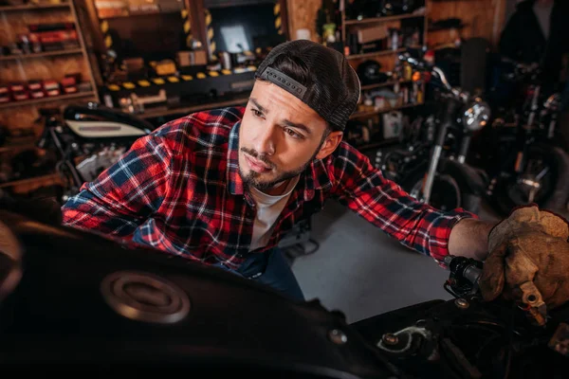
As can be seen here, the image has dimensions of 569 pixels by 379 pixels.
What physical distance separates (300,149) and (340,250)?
1.76 m

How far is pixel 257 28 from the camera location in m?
4.12

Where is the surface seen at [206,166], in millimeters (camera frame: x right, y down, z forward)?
(-245, -73, 1126)

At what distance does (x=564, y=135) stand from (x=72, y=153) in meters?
4.01

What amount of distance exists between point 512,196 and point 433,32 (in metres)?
3.03

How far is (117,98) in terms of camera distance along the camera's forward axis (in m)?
3.61

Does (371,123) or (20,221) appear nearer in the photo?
(20,221)

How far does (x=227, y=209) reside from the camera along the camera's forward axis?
3.85 feet

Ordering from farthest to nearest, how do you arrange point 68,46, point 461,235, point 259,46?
point 259,46 > point 68,46 > point 461,235

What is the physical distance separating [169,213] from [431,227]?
78 centimetres

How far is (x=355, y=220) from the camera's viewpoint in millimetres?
3061

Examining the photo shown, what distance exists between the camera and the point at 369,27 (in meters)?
4.52

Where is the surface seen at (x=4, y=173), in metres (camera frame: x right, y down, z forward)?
(-2.50, -0.14, 3.20)

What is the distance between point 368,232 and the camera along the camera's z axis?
9.40 feet

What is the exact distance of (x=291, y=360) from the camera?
15.3 inches

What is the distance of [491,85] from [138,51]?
3.88m

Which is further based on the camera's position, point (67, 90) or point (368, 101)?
point (368, 101)

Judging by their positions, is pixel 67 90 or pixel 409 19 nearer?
pixel 67 90

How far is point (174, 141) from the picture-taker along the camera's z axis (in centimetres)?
105

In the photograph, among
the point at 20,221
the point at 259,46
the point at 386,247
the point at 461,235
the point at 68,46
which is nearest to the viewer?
the point at 20,221

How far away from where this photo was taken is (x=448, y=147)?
283 centimetres

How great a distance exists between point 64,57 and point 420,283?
3727 mm

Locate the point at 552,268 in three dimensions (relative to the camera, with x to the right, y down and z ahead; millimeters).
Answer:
(481, 142, 645)
